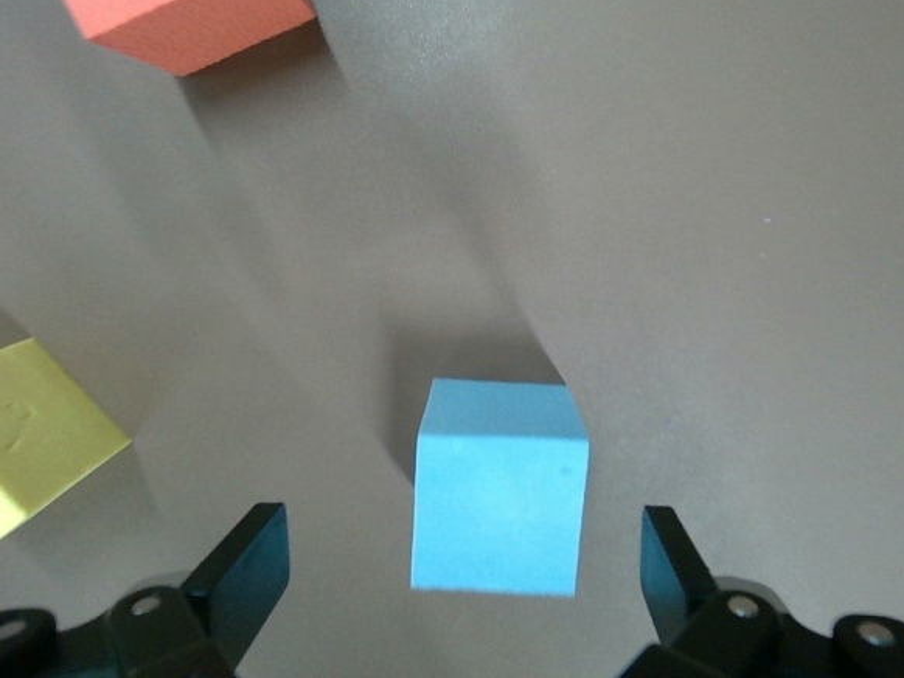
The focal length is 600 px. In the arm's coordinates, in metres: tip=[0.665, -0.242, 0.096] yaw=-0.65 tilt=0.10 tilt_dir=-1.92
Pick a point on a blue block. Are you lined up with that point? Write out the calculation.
Blue block: pixel (500, 486)
Spot straight below the gripper: (468, 466)
Error right in the picture ≈ 0.011 m
Error up in the picture ≈ -0.008 m
Picture right, in the arm's axes = (cos(yaw), sin(yaw)) = (cos(-0.65), sin(-0.65)) = (0.796, -0.605)
Picture up, in the arm's axes = (-sin(yaw), cos(yaw)) = (0.605, 0.796)
Move = error right × picture right + error up × picture up = 0.011 × (0.796, -0.605) + (-0.008) × (0.605, 0.796) = (0.004, -0.013) m
Goal = tip + move = (0.665, -0.242) + (0.004, -0.013) = (0.669, -0.255) m
Distance to move = √(0.004² + (-0.013)²) = 0.014 m
Lined up (within 0.02 m)? 0.014 < 0.02, so yes
